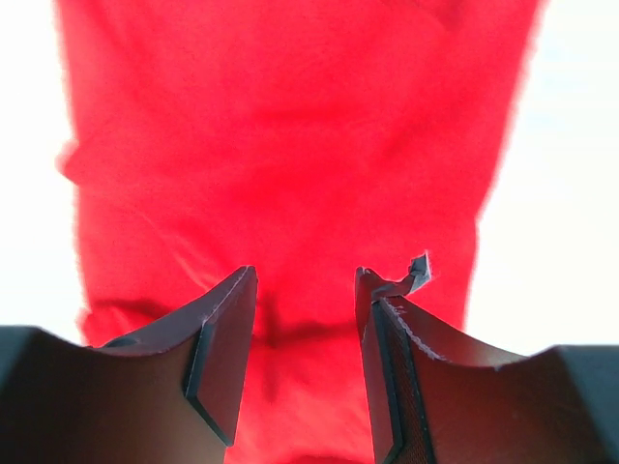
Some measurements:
Input: how much do we shift the wrist sideways to center the fingers on the red cloth located at column 308, row 140
Give it in cm. Reply in plain English.
Output: 0.1 cm right, more or less.
Input: What is the depth gap between the gripper fingertips and the red cloth located at column 308, row 140, along the approach direction only (cm)? Reply in plain English.
Output: 7.1 cm along the approach axis.
